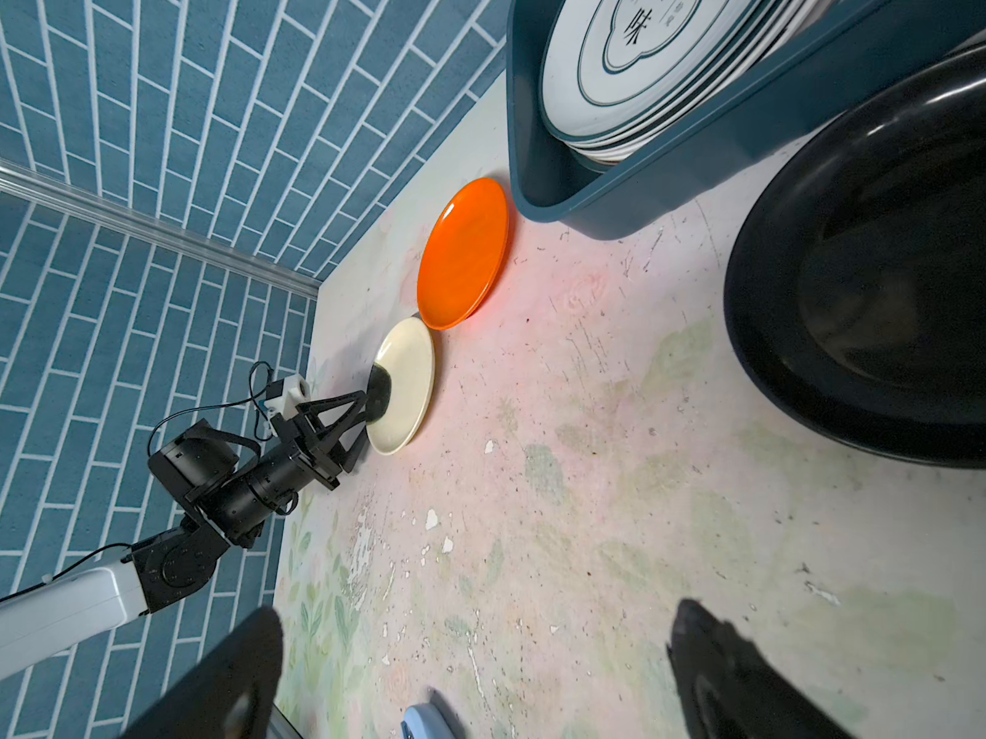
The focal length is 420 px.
Suppose the dark teal plastic bin at 875,39 gets bumped leftward in the photo. Does that move it toward the centre?
Options: no | yes
yes
If the dark teal plastic bin at 875,39 were shoved to the left across the picture, would it head toward the edge or the middle?
Options: the middle | the edge
the middle
